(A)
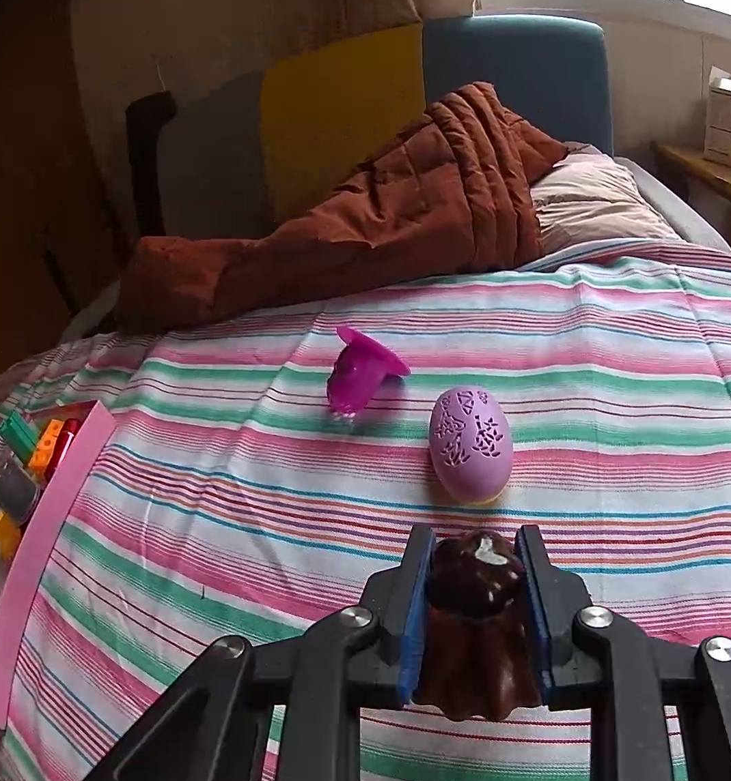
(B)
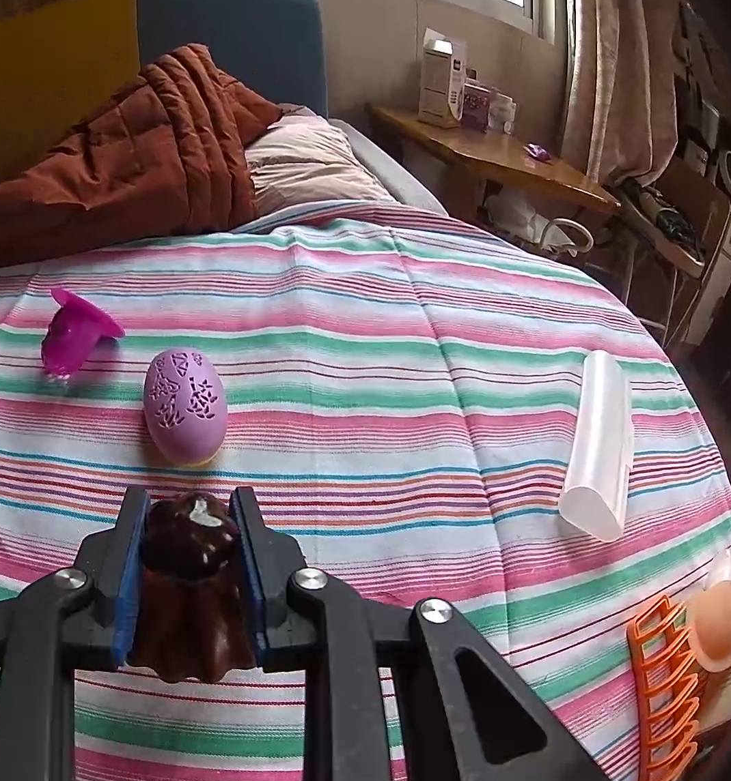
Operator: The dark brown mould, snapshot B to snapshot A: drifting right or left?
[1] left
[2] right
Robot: 2
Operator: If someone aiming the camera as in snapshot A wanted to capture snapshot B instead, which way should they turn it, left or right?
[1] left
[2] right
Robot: 2
